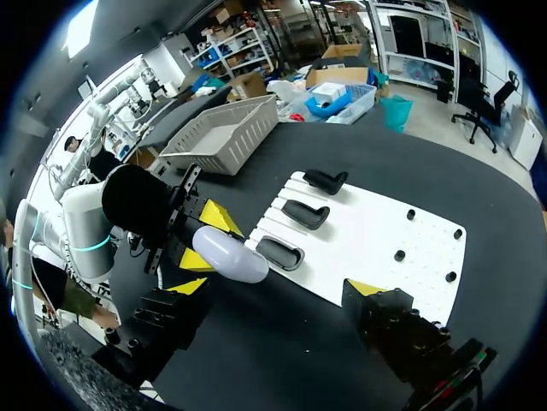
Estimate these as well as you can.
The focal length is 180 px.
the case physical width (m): 0.024
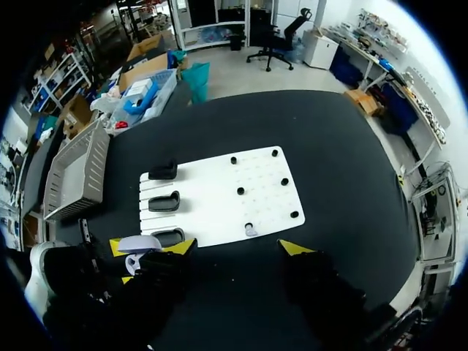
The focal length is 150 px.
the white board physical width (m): 0.159
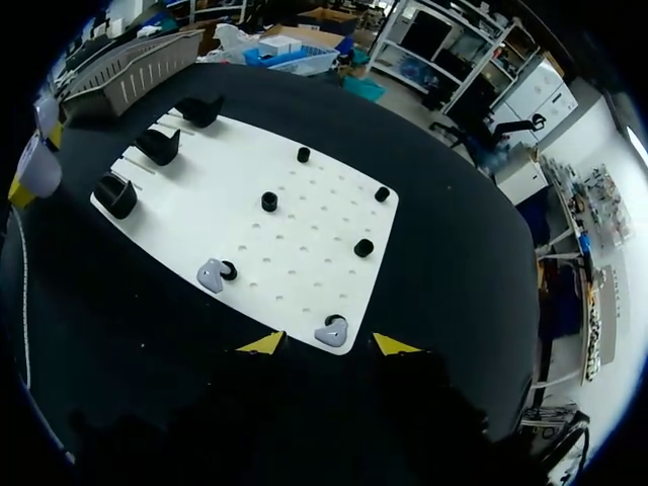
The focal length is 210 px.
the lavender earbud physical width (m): 0.018
